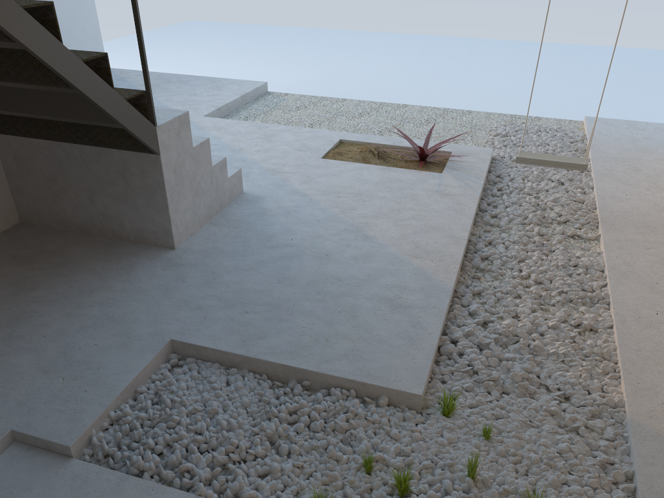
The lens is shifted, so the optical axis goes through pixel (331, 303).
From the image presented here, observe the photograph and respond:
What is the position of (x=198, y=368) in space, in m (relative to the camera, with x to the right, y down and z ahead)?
(-0.62, 0.30, 2.64)

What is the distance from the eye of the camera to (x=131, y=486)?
2059 millimetres

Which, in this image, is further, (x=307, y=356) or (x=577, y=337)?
(x=577, y=337)

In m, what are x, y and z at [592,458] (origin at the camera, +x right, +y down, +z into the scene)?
(1.01, 0.60, 2.22)

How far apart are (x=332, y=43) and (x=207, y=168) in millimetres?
11570

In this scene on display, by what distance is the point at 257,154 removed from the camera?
15.9ft

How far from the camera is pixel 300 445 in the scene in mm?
2247

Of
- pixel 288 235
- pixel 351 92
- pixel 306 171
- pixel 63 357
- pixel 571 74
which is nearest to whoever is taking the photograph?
pixel 63 357

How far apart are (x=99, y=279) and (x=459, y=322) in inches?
76.6

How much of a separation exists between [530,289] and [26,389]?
8.50 feet

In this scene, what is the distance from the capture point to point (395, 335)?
2.73 metres

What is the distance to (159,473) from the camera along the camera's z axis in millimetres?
2143

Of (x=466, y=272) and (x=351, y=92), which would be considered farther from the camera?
(x=351, y=92)

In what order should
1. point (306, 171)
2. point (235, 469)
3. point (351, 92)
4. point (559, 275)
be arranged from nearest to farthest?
point (235, 469), point (559, 275), point (306, 171), point (351, 92)

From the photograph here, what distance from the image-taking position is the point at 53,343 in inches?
104

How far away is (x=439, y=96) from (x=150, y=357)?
328 inches

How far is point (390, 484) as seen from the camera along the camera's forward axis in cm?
208

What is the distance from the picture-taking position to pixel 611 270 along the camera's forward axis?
3.40 m

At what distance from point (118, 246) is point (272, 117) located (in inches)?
128

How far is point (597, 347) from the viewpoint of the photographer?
2835 mm

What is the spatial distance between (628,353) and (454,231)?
52.2 inches

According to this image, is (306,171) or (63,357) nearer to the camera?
(63,357)

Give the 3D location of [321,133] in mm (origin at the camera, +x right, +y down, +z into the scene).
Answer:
(-94, -1581, 5348)
